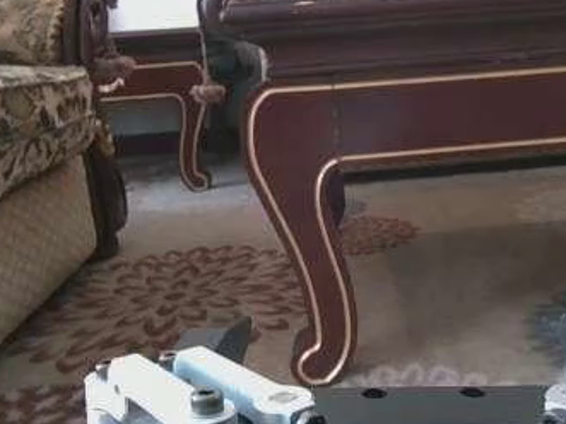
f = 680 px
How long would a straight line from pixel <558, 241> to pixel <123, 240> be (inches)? 40.5 inches
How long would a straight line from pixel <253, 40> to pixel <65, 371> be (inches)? 23.6 inches
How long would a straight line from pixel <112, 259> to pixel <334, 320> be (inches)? 31.8 inches
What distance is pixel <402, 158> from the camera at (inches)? 33.1 inches
